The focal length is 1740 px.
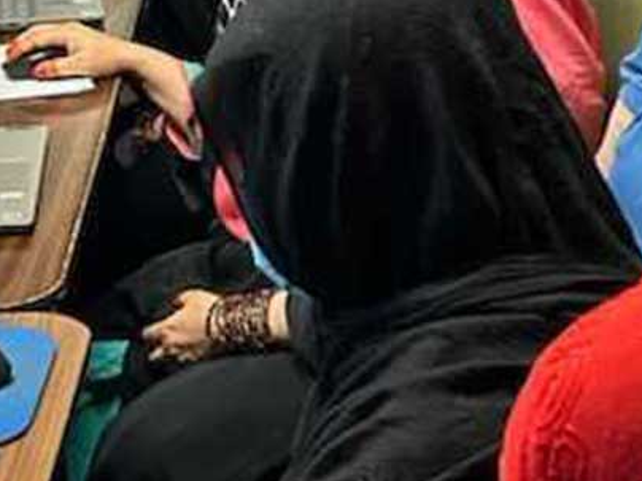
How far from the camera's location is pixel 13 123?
2.04 metres

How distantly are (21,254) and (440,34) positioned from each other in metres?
0.57

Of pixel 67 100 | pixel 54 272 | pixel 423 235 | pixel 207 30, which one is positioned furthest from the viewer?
pixel 207 30

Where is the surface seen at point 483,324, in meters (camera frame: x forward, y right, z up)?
(1.28, 0.12, -0.06)

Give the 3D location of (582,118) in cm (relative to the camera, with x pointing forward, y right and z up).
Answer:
(206, 31, 15)

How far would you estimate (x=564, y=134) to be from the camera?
1.36 m

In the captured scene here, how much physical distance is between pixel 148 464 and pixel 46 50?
68 cm

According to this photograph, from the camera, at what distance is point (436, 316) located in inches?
51.9

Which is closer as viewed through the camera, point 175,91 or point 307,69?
point 307,69

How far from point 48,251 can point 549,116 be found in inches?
23.2

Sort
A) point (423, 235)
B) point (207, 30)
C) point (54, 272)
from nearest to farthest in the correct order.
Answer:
point (423, 235), point (54, 272), point (207, 30)

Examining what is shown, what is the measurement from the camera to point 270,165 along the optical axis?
1404 mm

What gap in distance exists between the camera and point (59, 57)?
221 centimetres

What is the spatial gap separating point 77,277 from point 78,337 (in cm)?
52

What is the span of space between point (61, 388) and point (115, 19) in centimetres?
104

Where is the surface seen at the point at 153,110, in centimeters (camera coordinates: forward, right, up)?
(232, -22, 17)

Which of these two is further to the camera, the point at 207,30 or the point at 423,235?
the point at 207,30

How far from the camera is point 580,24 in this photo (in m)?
2.15

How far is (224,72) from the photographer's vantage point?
1.42 metres

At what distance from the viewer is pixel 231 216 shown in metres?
2.16

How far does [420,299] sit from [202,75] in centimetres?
29

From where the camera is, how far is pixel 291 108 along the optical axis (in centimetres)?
137

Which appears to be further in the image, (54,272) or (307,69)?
(54,272)
